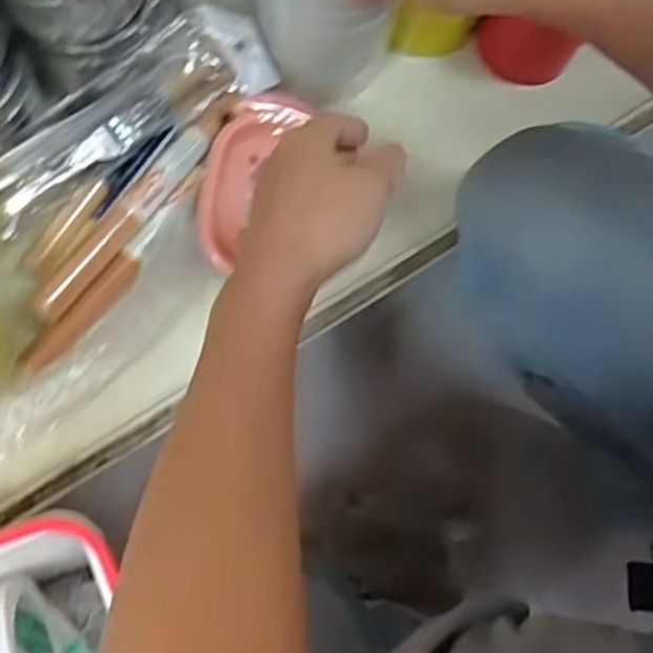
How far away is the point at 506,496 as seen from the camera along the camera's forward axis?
2.284ft

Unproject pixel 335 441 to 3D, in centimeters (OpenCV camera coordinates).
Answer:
(0.7, 11.2, 69.3)

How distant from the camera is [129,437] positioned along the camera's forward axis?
555mm

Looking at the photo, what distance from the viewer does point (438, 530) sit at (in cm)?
63.4

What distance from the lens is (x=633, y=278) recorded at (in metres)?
0.46

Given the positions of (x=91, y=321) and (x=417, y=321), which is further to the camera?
(x=417, y=321)

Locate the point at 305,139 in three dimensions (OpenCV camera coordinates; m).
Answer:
(-0.011, -0.093, 0.343)

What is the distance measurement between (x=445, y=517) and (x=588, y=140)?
1.129ft

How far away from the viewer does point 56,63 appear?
1.773 ft

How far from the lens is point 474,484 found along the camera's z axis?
0.70 m

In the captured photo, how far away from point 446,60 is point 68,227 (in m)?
0.37

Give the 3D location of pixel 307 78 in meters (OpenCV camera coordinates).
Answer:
(-0.017, -0.210, 0.580)

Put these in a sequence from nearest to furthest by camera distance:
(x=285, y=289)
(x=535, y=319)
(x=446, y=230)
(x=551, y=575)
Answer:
(x=285, y=289) → (x=535, y=319) → (x=446, y=230) → (x=551, y=575)

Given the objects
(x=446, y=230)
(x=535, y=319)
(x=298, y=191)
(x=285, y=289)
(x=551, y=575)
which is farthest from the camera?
(x=551, y=575)

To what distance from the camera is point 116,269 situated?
0.54 m

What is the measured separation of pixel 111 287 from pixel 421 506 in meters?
0.34

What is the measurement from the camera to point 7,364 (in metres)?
0.53

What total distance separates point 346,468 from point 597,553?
24.0 cm

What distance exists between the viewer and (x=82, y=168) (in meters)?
0.55

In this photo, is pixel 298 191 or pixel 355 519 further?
pixel 355 519

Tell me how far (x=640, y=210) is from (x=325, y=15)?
0.26 metres

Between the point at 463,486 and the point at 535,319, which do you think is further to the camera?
the point at 463,486

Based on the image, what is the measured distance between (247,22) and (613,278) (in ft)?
1.10
